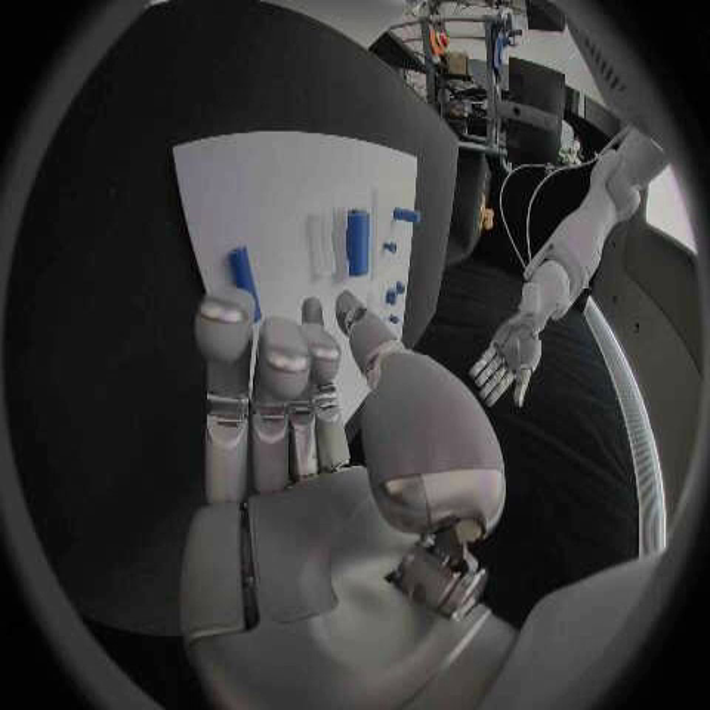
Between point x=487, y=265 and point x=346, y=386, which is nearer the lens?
point x=346, y=386
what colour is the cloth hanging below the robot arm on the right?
the cloth is black.
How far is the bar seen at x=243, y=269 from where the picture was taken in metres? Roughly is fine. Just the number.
0.13
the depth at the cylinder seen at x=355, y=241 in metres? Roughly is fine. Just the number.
0.21
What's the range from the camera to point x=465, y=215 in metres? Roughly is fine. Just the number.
1.28
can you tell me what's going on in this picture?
a robot hand reaches over a white sheet with several blue cylindrical pieces on a dark surface, with another robot arm hanging off to the right.
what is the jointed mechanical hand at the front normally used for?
gripping and handling objects
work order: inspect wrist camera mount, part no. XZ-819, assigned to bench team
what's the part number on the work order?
the part number is XZ-819.
